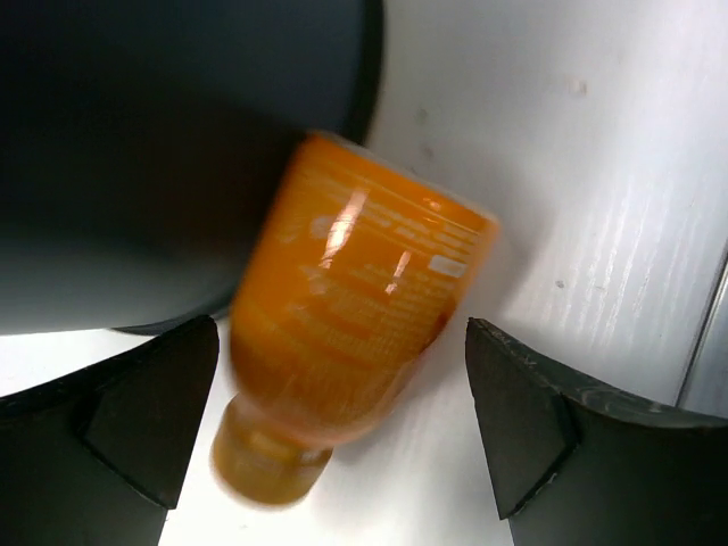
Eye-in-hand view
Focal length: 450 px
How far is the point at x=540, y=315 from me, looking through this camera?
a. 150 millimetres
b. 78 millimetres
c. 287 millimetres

a.

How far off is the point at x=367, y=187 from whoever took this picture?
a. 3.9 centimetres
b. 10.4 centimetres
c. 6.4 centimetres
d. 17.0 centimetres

b.

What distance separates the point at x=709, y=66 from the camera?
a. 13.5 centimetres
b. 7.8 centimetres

a.

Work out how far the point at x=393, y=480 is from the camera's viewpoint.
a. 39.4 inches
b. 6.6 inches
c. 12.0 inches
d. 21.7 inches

b.

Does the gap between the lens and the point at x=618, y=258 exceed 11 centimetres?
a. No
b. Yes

b.

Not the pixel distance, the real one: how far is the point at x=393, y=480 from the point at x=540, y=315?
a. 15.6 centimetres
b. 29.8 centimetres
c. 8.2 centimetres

c.

